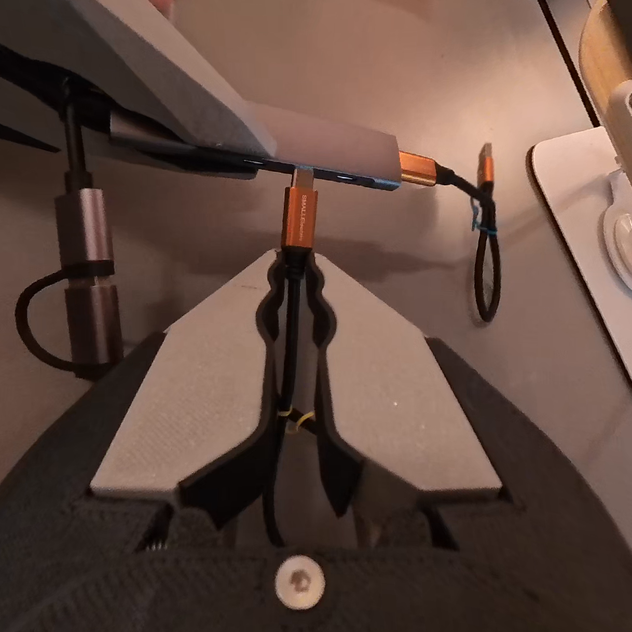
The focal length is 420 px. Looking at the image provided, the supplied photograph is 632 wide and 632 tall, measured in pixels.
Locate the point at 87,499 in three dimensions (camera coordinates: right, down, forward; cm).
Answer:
(-3.4, 2.7, 6.2)

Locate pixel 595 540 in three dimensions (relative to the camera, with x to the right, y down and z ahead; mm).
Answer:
(39, 31, 62)

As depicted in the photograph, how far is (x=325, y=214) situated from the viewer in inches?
8.80

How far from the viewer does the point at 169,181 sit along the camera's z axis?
0.603ft

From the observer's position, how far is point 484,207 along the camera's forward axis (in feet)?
0.79

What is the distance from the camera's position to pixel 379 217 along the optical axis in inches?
9.54

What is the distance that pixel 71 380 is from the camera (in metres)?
0.15

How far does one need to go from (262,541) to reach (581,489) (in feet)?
0.46

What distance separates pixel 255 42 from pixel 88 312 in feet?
0.64

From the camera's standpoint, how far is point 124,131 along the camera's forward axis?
11.2 centimetres

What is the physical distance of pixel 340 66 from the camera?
253mm

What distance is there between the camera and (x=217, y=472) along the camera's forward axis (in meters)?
0.07

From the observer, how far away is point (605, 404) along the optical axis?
31.1cm

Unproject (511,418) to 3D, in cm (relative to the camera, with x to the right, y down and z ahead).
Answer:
(3.5, 1.8, 7.9)

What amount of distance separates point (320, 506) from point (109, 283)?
135 millimetres

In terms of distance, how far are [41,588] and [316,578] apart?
0.04m
